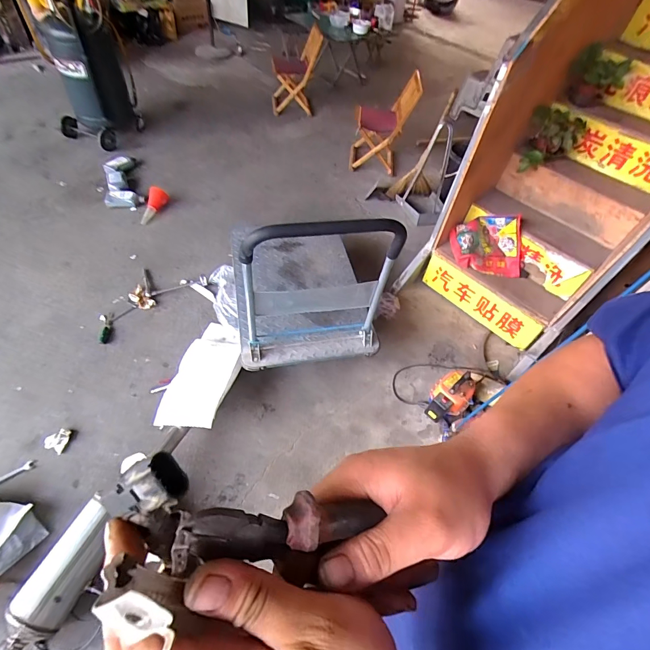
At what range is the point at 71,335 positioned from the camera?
65.30 inches

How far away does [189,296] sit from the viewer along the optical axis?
1.772m

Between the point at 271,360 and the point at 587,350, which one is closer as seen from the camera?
the point at 587,350

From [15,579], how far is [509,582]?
58.85 inches

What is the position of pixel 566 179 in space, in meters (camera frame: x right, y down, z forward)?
(1.199, -0.720, 1.831)

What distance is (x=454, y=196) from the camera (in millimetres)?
1733

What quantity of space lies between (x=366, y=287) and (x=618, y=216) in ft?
4.206

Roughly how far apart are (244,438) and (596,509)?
130.2cm

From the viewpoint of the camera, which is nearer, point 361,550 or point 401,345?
point 361,550

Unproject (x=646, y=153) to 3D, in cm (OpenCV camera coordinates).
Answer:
(158.2, -84.2, 181.4)

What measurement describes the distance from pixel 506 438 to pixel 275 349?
3.877 feet

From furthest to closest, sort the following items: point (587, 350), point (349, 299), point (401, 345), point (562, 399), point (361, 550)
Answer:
point (401, 345) > point (349, 299) > point (587, 350) > point (562, 399) > point (361, 550)

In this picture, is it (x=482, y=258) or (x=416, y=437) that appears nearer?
(x=416, y=437)

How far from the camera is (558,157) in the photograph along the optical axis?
74.49 inches

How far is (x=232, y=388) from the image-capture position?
4.704 feet

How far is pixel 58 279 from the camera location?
190.4 cm

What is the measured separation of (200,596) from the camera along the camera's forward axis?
0.165 meters

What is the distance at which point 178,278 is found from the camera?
192.5cm

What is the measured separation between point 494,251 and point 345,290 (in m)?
0.943

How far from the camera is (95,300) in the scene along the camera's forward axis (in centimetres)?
181.7

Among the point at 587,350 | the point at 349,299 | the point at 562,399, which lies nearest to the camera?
the point at 562,399

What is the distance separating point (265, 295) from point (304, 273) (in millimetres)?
497

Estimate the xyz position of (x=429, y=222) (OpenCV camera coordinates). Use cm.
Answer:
(65.5, -64.1, 230.7)
